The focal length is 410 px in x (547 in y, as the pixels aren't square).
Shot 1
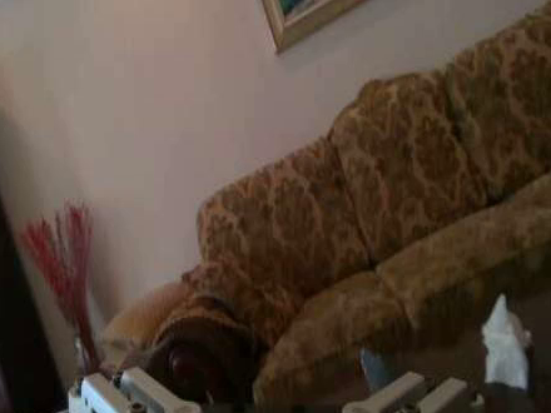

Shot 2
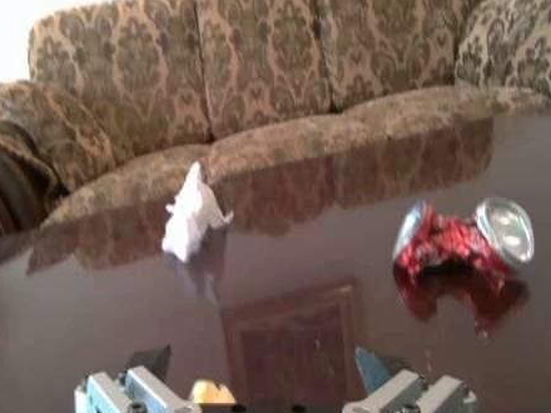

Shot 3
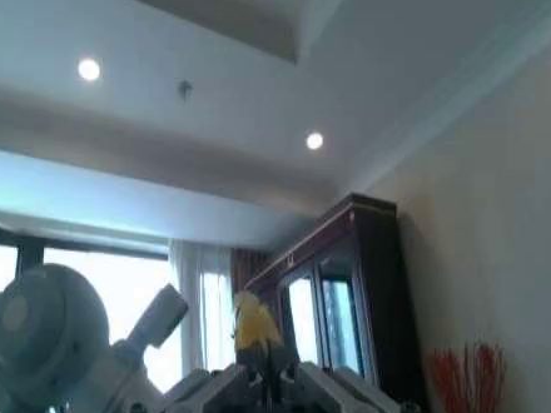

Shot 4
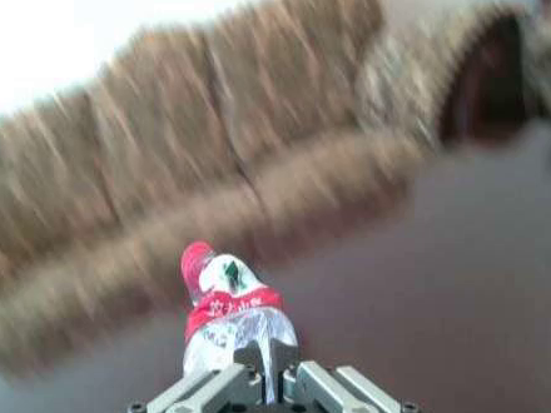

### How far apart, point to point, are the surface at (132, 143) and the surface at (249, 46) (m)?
0.56

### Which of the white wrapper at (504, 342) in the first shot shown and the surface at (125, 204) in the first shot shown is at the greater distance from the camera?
surface at (125, 204) in the first shot shown

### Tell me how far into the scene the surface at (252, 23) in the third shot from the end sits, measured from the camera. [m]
1.71

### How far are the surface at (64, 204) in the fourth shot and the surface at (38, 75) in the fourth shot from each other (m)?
0.57

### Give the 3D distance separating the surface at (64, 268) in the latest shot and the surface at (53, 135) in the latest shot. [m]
0.48

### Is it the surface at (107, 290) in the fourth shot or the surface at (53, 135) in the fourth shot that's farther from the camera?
surface at (53, 135) in the fourth shot

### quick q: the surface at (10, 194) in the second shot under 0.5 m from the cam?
No

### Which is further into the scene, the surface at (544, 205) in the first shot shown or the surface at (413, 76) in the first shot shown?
surface at (413, 76) in the first shot shown

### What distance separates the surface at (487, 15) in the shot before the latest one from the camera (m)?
2.30

